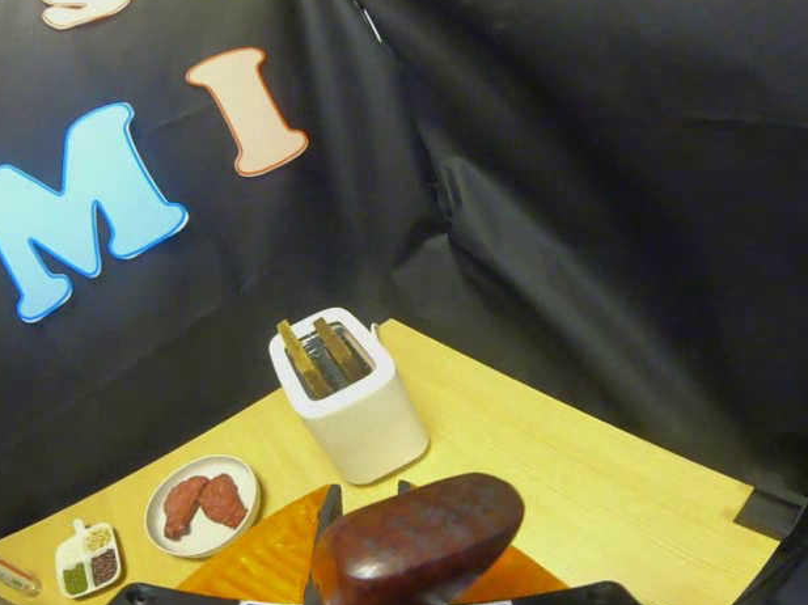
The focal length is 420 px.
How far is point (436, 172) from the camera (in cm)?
88.6
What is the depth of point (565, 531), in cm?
34.9
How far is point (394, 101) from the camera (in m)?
0.823
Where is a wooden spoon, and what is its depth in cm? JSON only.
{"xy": [421, 549], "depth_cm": 6.0}
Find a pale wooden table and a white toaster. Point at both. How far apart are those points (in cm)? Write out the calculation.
Pale wooden table: at (604, 490), depth ~ 37.2 cm
White toaster: at (355, 398), depth ~ 43.1 cm
Offset across the image ~ 29.3 cm
Depth offset = 43.1 - 37.2 = 5.9 cm
Total distance = sqrt(offset across the image**2 + depth offset**2) = sqrt(29.3**2 + 5.9**2) = 29.9 cm
